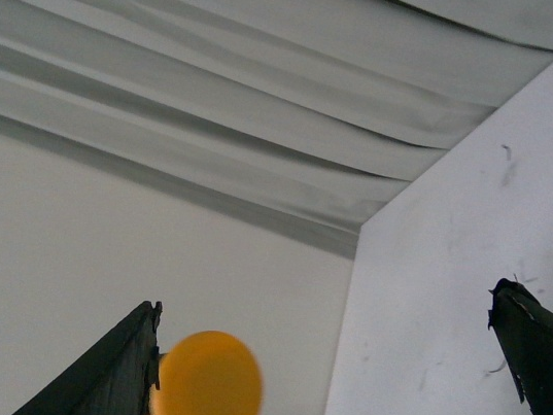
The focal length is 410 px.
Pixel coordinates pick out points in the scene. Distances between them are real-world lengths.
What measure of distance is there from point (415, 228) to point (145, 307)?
2.198 feet

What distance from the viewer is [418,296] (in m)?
0.636

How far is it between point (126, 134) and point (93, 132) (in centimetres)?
8.0

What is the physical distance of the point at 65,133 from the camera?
87.5 centimetres

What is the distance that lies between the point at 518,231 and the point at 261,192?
22.43 inches

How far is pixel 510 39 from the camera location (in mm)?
463

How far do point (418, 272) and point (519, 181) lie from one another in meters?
0.224

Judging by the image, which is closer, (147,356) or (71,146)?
(147,356)

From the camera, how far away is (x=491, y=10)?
0.432 meters

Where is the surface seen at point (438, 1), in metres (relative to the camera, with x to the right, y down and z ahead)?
(0.169, -0.215, 0.428)

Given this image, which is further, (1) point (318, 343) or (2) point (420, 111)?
(1) point (318, 343)

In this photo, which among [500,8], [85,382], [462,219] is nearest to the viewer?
[85,382]

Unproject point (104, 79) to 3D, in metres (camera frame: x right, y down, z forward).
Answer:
(-0.275, -0.205, 0.654)

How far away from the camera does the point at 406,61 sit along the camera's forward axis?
50.8 centimetres

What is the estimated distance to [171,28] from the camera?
538 millimetres

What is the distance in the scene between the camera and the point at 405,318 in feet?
2.145

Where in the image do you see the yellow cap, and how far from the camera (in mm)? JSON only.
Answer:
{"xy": [207, 392], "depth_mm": 124}

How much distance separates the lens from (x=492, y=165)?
0.550 metres
